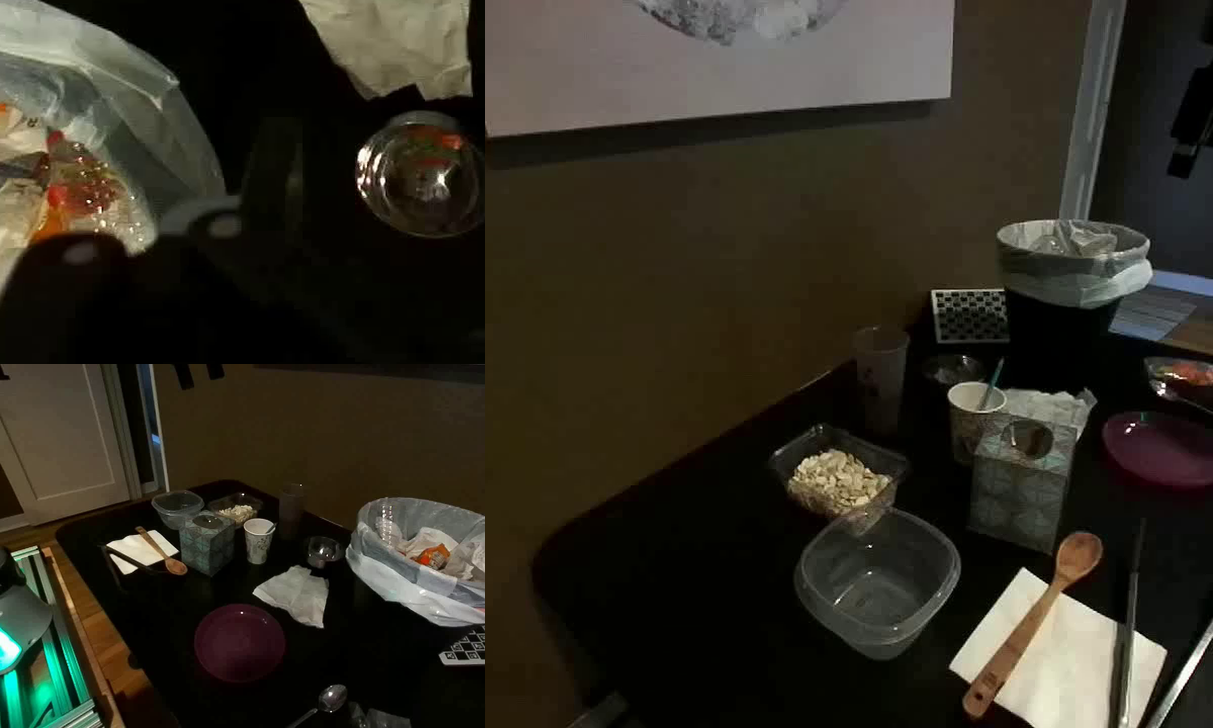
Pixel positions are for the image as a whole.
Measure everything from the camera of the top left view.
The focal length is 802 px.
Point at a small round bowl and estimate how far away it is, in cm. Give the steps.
Position in the image: (408, 193)
Opposite edges: (382, 128), (468, 231)
Size in pixels = √((468 - 382)² + (231 - 128)²) = 134 px
Real size ≈ 11.8 cm
Distance = focal length × real size / size in pixels = 802 × 11.8 / 134 = 70.6 cm
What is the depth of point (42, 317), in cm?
9.5
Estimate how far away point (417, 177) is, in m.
0.710
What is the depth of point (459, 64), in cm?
66.4
